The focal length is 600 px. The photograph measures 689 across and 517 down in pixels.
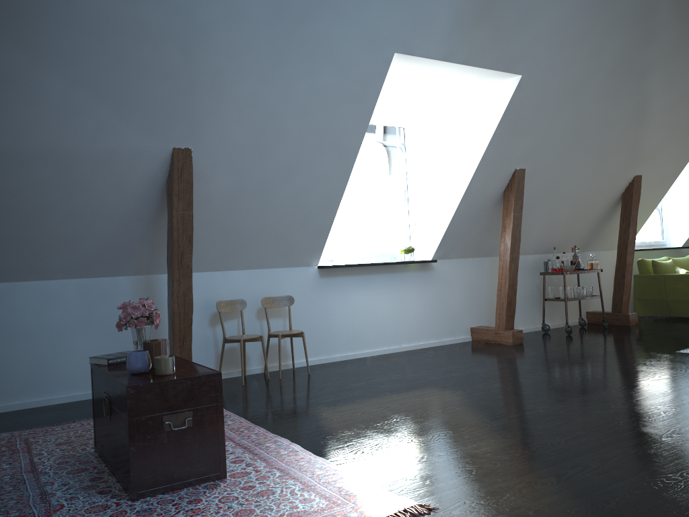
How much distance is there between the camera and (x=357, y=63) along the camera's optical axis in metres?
4.57

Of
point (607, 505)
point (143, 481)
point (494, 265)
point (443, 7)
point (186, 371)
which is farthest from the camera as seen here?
point (494, 265)

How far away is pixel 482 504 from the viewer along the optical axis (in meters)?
2.31

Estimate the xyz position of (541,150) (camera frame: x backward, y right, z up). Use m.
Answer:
(-6.23, 2.05, 1.13)

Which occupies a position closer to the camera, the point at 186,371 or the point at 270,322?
the point at 186,371

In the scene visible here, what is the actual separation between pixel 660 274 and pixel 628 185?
1401 millimetres

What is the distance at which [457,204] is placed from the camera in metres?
6.21

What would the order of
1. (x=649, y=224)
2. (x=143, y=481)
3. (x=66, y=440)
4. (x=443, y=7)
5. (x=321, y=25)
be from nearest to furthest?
(x=143, y=481)
(x=66, y=440)
(x=321, y=25)
(x=443, y=7)
(x=649, y=224)

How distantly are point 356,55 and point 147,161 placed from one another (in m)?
1.75

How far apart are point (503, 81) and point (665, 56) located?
77.6 inches

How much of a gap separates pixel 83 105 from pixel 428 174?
378 centimetres

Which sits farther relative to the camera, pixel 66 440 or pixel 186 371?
pixel 66 440

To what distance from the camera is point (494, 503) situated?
232cm

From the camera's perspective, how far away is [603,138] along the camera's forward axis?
658 cm

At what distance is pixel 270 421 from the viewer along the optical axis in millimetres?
3723

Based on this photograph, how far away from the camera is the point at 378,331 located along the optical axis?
6.19 m

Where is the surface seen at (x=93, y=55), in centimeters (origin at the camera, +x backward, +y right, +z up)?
(-370, -156, 126)

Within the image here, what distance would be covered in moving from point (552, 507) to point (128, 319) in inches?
86.4

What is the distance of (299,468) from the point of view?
283 cm

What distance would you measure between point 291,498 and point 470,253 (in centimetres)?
481

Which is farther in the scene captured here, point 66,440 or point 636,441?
point 66,440

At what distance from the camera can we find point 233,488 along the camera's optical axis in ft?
8.58

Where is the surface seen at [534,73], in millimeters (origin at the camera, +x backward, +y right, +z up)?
(-5480, 1746, 1696)
